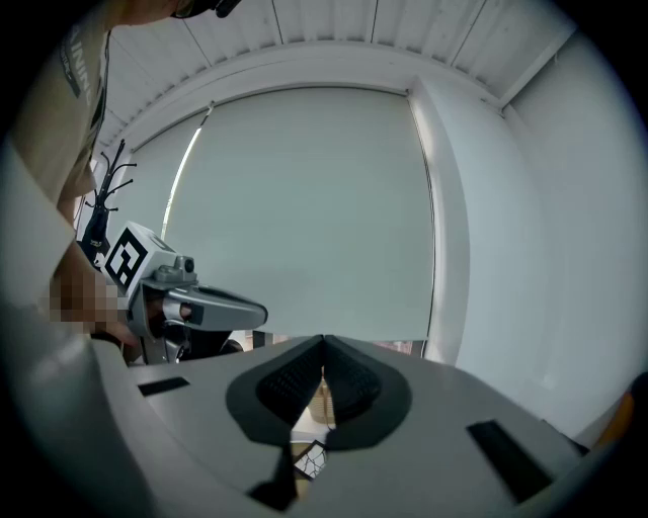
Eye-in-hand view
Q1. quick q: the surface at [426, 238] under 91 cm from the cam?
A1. yes

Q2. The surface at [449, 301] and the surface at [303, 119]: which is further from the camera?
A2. When the surface at [449, 301] and the surface at [303, 119] are compared by camera distance, the farther is the surface at [303, 119].

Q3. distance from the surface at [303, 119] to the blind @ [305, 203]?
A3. Measured in 3D, the distance from the surface at [303, 119] to the blind @ [305, 203] is 47.4 cm.

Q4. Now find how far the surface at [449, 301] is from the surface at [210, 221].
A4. The distance of the surface at [210, 221] from the surface at [449, 301] is about 101.6 cm.

